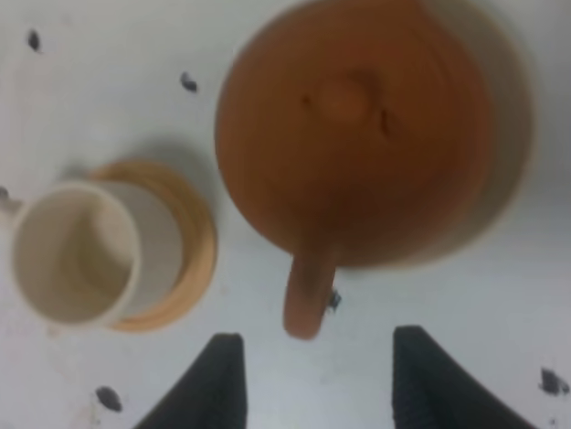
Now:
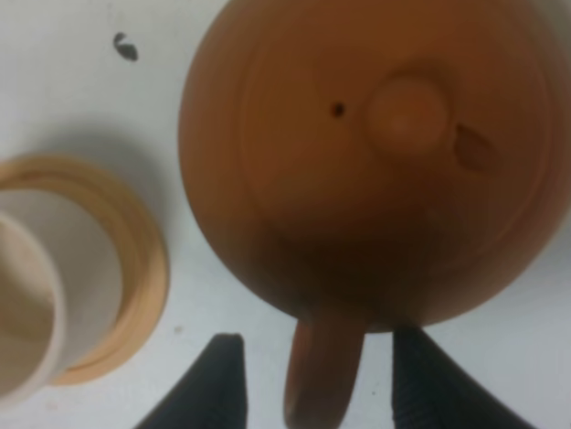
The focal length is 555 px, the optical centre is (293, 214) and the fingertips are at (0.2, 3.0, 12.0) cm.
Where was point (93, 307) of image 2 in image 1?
[160, 262]
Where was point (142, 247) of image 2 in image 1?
[197, 227]
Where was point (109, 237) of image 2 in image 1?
[174, 218]
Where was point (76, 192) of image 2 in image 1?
[153, 186]
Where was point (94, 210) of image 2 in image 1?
[165, 199]
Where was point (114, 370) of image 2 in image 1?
[175, 323]
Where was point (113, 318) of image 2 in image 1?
[175, 279]
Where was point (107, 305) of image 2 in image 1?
[170, 265]
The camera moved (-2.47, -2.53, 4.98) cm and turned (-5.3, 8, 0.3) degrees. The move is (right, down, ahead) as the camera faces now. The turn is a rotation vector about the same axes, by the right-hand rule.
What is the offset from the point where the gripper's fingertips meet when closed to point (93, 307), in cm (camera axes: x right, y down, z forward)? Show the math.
Match in image 1: (160, 262)
Lens distortion: small
Corrected for the turn = (160, 262) rotated by (5.3, -8, -0.3) degrees = (75, 212)
Shift in y = 212 − 307 = -95 px
Pixels from centre = 212 − 214 = -2 px
Depth = (focal length × move down − pixels from centre × move ahead) / shift = (555 × (-2.53) − (-2) × 4.98) / (-95) = (-1404.15 − (-9.96)) / (-95) = -1394.19 / (-95) = 14.7 cm
Right of the camera = (x − centre x) × depth / focal length = (93 − 293) × 14.7 / 555 = -5.3 cm
Down from the camera = (y − centre y) × depth / focal length = (307 − 214) × 14.7 / 555 = 2.5 cm
Offset = (right, down, depth) − fingertips = (-5.3, 2.5, 14.7) − (0.2, 3.0, 12.0) = (-5.5, -0.5, 2.7) cm
Is that point where the fingertips would close? no
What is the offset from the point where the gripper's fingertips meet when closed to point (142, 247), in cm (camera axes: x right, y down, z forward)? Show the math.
Match in image 1: (197, 227)
Lens distortion: small
Corrected for the turn = (197, 227) rotated by (5.3, -8, -0.3) degrees = (114, 176)
Shift in y = 176 − 247 = -71 px
Pixels from centre = 176 − 214 = -38 px
Depth = (focal length × move down − pixels from centre × move ahead) / shift = (555 × (-2.53) − (-38) × 4.98) / (-71) = (-1404.15 − (-189.24)) / (-71) = -1214.91 / (-71) = 17.1 cm
Right of the camera = (x − centre x) × depth / focal length = (142 − 293) × 17.1 / 555 = -4.7 cm
Down from the camera = (y − centre y) × depth / focal length = (247 − 214) × 17.1 / 555 = 1.0 cm
Offset = (right, down, depth) − fingertips = (-4.7, 1.0, 17.1) − (0.2, 3.0, 12.0) = (-4.9, -2.0, 5.1) cm
Is that point where the fingertips would close? no
